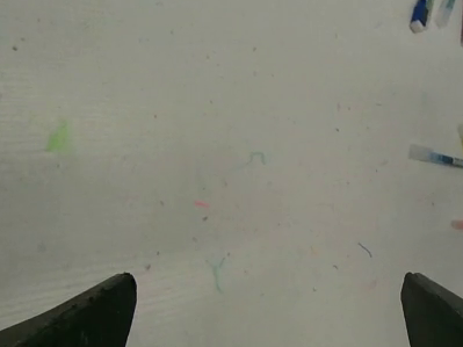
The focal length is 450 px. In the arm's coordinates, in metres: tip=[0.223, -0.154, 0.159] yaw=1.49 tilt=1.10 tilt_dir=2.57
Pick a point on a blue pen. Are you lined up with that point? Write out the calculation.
Blue pen: at (418, 152)
Spot straight below the gripper: (99, 253)
Error right in the picture ≈ 0.340 m
Error up in the picture ≈ 0.099 m
Picture right, in the arm's axes = (cos(yaw), sin(yaw)) = (cos(1.49), sin(1.49)) = (0.081, 0.997)
Picture up, in the arm's axes = (-sin(yaw), cos(yaw)) = (-0.997, 0.081)
Move = error right × picture right + error up × picture up = 0.340 × (0.081, 0.997) + 0.099 × (-0.997, 0.081) = (-0.071, 0.347) m
Target = tip + move = (0.223, -0.154) + (-0.071, 0.347) = (0.152, 0.193) m
Distance to move = √((-0.071)² + 0.347²) = 0.354 m
Lined up (within 0.02 m)? 0.354 ≥ 0.02, so no
